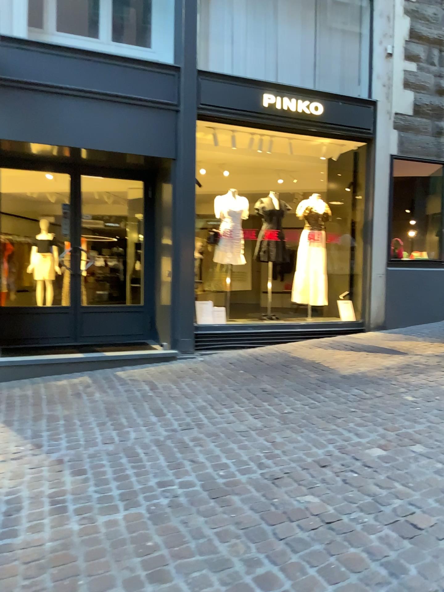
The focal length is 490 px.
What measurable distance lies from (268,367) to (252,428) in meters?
1.73

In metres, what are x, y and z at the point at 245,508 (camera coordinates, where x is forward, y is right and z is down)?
(2.19, 0.11, 0.98)

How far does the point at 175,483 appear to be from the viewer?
2.48 m

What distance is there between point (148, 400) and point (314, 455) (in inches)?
66.5

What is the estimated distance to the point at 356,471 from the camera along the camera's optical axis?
2508 millimetres

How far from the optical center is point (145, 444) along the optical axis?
3.05 m

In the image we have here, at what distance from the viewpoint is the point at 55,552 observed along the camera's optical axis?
194 cm

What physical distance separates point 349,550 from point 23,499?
60.1 inches

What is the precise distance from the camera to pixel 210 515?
2.15 m

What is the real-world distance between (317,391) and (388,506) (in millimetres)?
1910

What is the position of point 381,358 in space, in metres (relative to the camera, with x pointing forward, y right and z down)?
(4.95, 1.61, 0.69)

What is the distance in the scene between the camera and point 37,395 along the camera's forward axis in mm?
4238

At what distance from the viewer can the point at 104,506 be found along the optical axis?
228cm

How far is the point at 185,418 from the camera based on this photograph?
3.52 meters

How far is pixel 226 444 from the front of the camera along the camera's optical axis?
2.99 m

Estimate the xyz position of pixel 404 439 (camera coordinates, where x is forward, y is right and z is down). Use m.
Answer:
(2.87, 1.07, 0.87)
